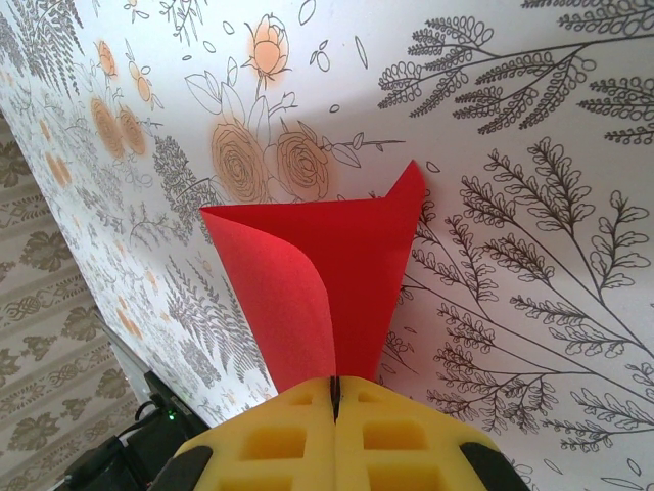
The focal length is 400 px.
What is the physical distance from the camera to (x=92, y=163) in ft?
1.043

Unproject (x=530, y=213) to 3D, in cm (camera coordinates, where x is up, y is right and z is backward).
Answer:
(0.7, 4.7, -9.3)

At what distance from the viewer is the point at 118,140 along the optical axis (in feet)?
0.843

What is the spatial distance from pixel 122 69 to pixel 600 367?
0.242 m

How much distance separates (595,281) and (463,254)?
0.032 metres

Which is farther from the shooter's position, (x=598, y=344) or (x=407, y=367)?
(x=407, y=367)

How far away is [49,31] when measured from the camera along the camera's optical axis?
0.257m

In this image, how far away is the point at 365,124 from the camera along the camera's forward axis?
0.378 feet

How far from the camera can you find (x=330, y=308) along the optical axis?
9.7cm

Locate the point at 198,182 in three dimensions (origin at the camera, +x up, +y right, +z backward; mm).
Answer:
(32, -67, -203)

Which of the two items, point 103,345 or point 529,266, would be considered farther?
point 103,345

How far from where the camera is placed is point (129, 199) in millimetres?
292

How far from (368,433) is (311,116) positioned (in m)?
0.096

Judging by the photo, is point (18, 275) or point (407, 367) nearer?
point (407, 367)

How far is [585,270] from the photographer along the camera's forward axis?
9.0 centimetres

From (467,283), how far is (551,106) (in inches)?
2.05

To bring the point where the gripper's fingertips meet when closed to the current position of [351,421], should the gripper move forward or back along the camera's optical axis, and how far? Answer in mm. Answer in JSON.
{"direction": "back", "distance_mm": 24}

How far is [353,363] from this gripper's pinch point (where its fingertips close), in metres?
0.013

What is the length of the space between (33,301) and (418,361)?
0.683 meters

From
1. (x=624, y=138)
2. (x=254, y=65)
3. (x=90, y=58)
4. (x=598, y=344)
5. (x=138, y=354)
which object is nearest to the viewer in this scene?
(x=624, y=138)

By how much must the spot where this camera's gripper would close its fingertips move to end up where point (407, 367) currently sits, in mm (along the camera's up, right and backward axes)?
(-11, 28, -57)

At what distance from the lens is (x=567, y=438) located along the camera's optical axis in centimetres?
11.3

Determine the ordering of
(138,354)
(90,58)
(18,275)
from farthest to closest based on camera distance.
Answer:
(18,275), (138,354), (90,58)

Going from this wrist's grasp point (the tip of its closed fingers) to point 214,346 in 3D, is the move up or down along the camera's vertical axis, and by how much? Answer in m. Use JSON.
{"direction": "down", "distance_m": 0.040}

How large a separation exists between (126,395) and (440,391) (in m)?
0.793

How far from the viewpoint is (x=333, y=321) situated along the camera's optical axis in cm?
9.8

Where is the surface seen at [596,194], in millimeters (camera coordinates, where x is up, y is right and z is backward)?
(10, 55, -82)
